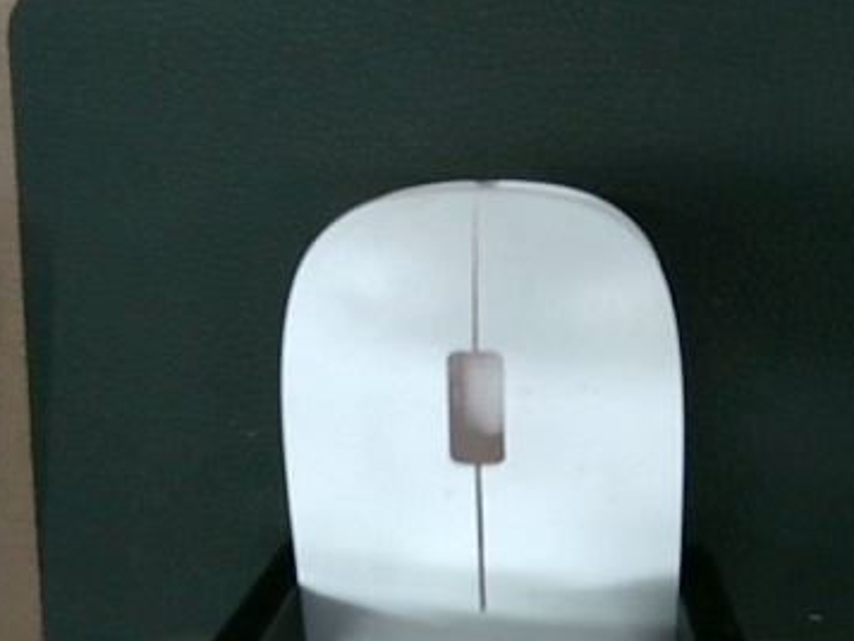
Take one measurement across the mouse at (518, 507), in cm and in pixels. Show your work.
Actual size ≈ 5.4 cm
Opposite edges: (290, 507), (680, 507)
Apparent size = 680 − 290 = 390 px
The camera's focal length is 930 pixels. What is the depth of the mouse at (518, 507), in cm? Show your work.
Distance = focal length × actual size / apparent size = 930 × 5.4 / 390 = 12.9 cm
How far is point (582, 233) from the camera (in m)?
0.12
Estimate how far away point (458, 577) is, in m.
0.13
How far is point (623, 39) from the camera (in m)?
0.15
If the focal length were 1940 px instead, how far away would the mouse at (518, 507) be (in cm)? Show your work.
Distance = focal length × actual size / apparent size = 1940 × 5.4 / 390 = 26.9 cm
